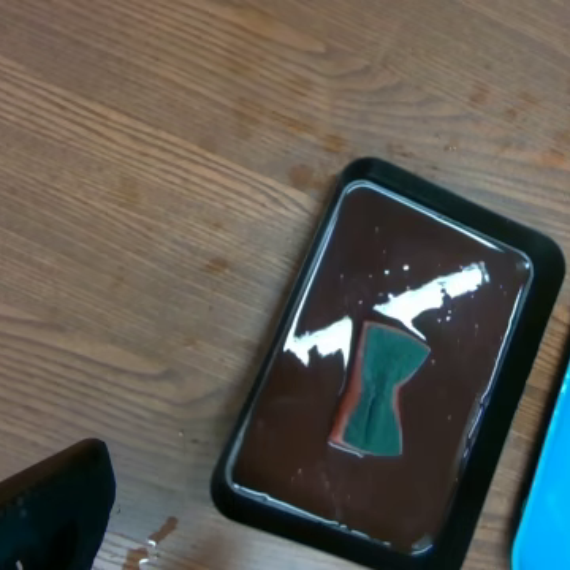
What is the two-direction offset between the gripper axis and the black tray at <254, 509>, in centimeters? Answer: Move 7.8 cm left and 23.6 cm down.
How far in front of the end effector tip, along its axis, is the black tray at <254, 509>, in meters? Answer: It's 0.192 m.
